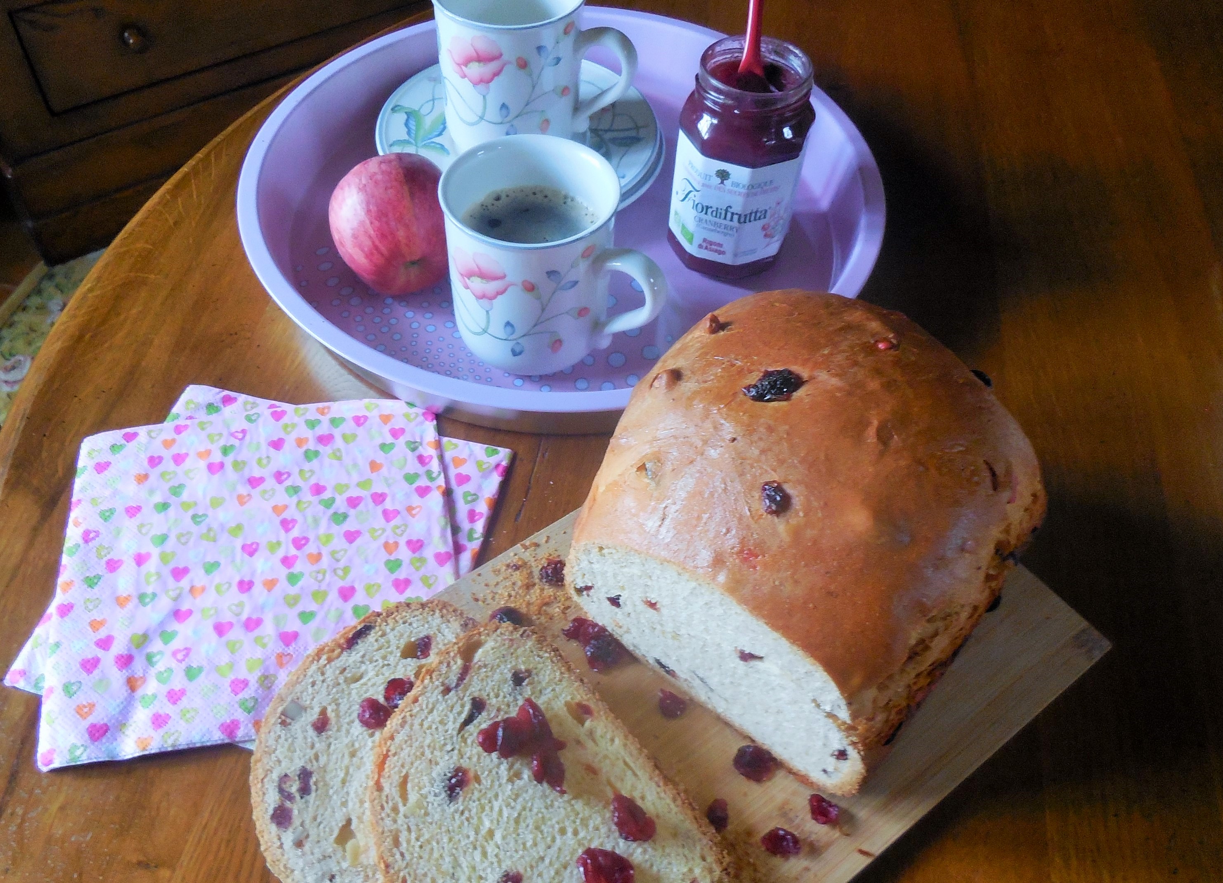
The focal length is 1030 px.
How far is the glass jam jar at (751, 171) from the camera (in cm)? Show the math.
Edge pixels: (766, 37), (709, 275)
Actual size ≈ 11.9 cm
Size in pixels = √((766 - 709)² + (275 - 37)²) = 245 px
Distance from the camera = focal length × actual size / size in pixels = 1030 × 11.9 / 245 = 50.0 cm
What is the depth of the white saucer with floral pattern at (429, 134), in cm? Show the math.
Edge pixels: (388, 97), (664, 154)
Actual size ≈ 16.8 cm
Size in pixels = √((664 - 388)² + (154 - 97)²) = 282 px
Distance from the camera = focal length × actual size / size in pixels = 1030 × 16.8 / 282 = 61.4 cm
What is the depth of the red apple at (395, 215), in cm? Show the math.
Edge pixels: (389, 153), (389, 294)
Actual size ≈ 7.1 cm
Size in pixels = 294 - 153 = 141 px
Distance from the camera = focal length × actual size / size in pixels = 1030 × 7.1 / 141 = 51.9 cm
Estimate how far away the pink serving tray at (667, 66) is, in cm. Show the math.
Edge pixels: (236, 220), (883, 220)
Actual size ≈ 35.8 cm
Size in pixels = 883 - 236 = 647 px
Distance from the camera = focal length × actual size / size in pixels = 1030 × 35.8 / 647 = 57.0 cm
